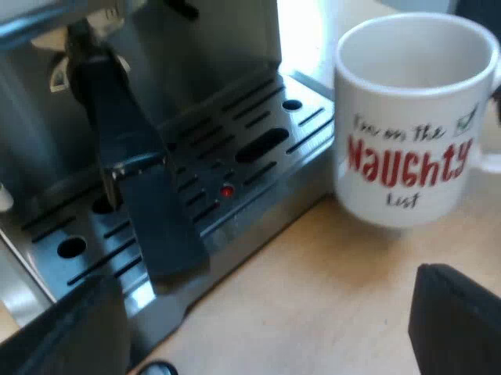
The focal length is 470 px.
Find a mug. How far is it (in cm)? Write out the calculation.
Pixel: (407, 124)
Opposite edges: (335, 117), (481, 123)
Size in pixels = √((481 - 335)² + (123 - 117)²) = 146 px
Real size ≈ 7.6 cm
Distance = focal length × real size / size in pixels = 470 × 7.6 / 146 = 24.5 cm
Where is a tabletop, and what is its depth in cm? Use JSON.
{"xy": [313, 281], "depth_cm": 37.0}
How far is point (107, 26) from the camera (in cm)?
22.9
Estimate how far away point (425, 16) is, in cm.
26.5
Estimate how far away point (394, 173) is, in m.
0.271
